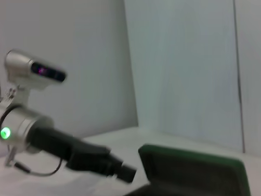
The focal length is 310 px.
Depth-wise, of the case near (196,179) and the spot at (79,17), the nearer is the case near (196,179).
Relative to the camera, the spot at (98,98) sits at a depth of 91.1 cm.
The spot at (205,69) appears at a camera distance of 67.8 cm.
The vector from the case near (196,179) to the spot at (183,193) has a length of 3.2 cm.
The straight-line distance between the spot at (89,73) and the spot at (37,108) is 17.3 cm.
